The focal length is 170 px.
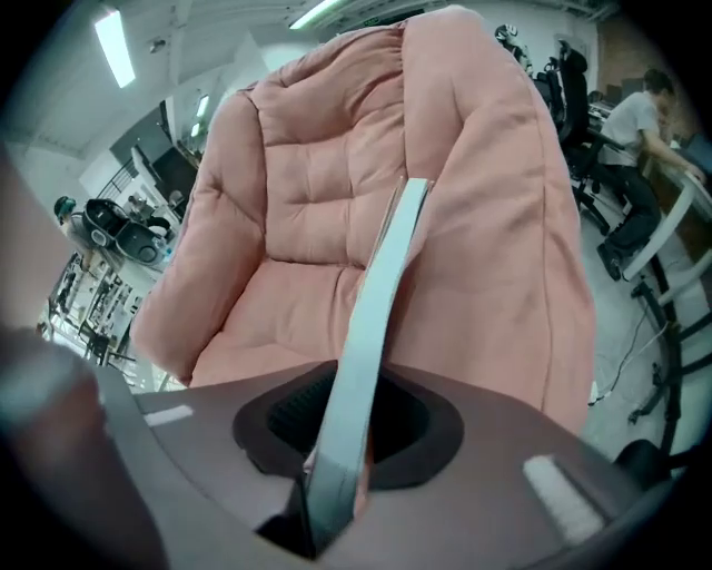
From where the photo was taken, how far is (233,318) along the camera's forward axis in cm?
30.2

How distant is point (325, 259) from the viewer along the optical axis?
0.352m

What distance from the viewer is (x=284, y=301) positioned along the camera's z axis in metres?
0.315

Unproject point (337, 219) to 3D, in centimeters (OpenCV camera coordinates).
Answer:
(-3.0, -11.9, 31.9)

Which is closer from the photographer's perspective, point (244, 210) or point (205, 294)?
point (205, 294)

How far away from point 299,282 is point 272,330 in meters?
0.108

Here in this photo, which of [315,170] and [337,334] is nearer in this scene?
[337,334]

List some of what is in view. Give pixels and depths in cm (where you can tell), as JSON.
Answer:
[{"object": "pink seat", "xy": [302, 190], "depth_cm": 33.2}, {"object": "book", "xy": [384, 300]}]

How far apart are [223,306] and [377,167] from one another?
39.5 centimetres

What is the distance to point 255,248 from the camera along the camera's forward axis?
1.199 feet

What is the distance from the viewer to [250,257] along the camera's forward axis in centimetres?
35.5

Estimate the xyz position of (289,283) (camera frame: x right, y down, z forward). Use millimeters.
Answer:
(-130, 5, 337)

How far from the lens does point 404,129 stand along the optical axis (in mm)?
203

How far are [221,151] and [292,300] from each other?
386 millimetres

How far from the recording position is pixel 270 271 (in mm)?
360

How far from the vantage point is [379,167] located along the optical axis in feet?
0.816

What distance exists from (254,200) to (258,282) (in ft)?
0.644

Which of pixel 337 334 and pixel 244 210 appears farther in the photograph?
pixel 244 210
